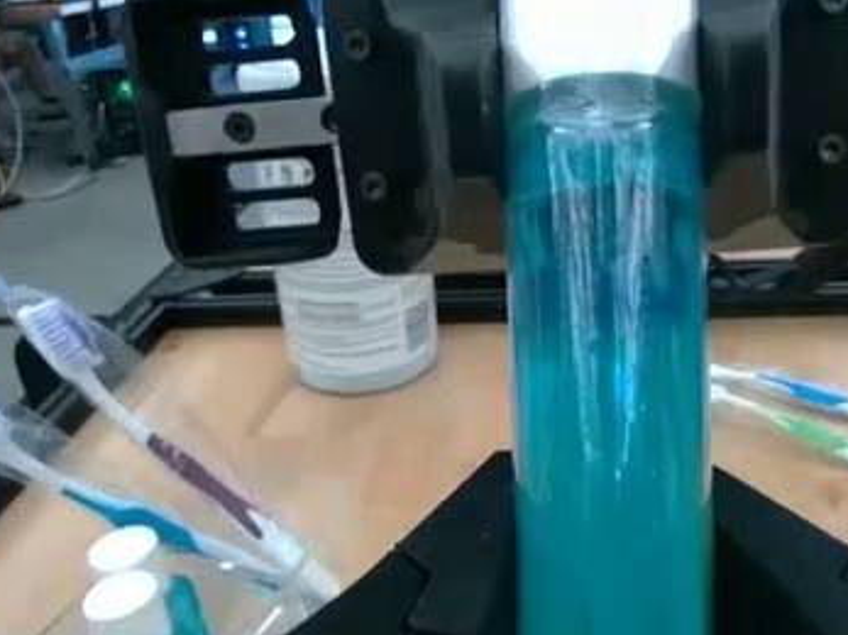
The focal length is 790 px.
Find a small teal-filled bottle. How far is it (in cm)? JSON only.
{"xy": [612, 387], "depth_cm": 7.4}
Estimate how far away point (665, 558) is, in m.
0.073
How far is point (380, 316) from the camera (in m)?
0.517
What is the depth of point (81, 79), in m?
3.964
